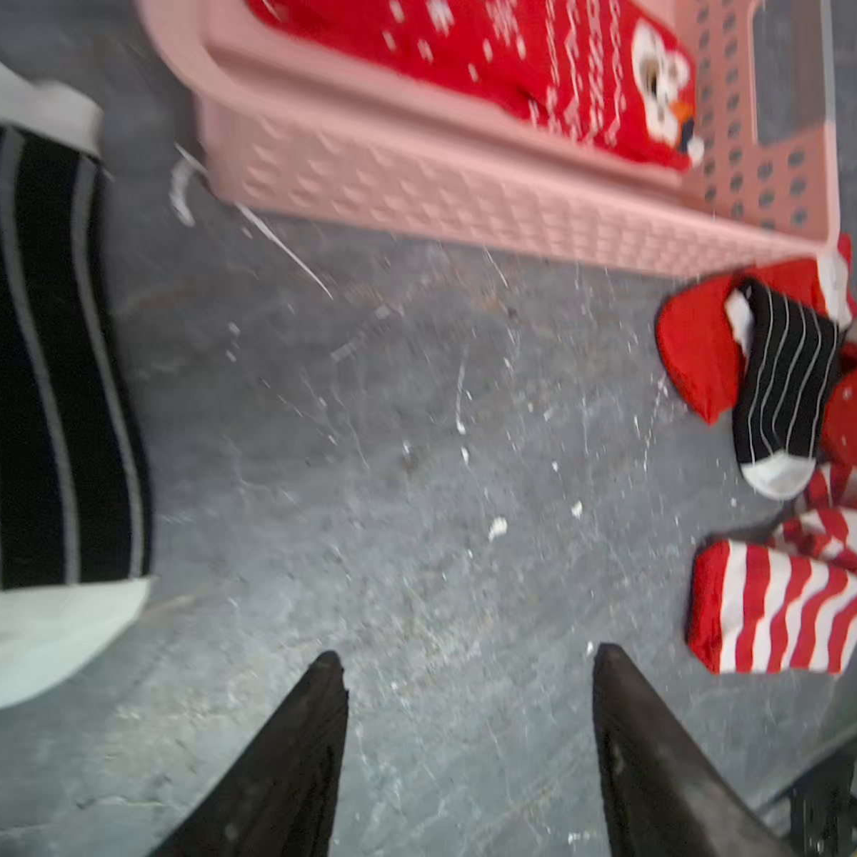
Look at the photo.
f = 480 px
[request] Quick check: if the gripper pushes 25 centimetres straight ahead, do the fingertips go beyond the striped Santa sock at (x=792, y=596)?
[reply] yes
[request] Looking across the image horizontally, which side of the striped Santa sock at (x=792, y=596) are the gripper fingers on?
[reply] left
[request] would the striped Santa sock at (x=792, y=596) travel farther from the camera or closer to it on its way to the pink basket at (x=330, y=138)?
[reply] closer
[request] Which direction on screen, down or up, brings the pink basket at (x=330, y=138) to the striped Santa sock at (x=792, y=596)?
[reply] down
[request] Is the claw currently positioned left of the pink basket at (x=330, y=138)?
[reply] no
